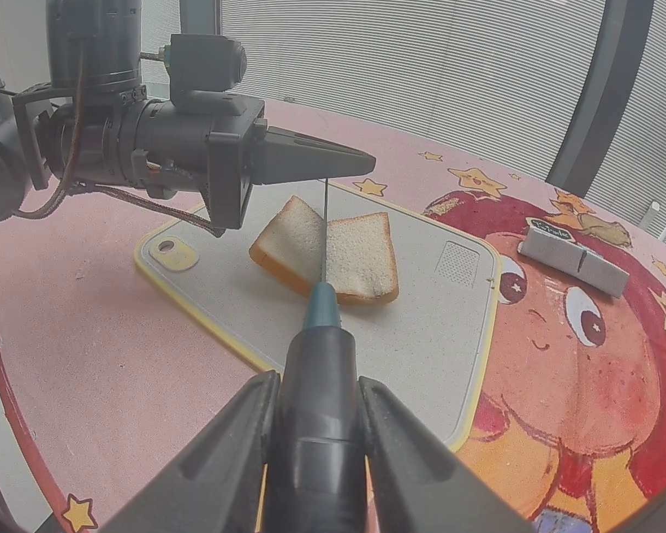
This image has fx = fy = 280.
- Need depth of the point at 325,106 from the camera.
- approx. 38.6in
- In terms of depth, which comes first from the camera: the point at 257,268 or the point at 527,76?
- the point at 257,268
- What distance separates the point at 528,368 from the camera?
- approx. 6.6in
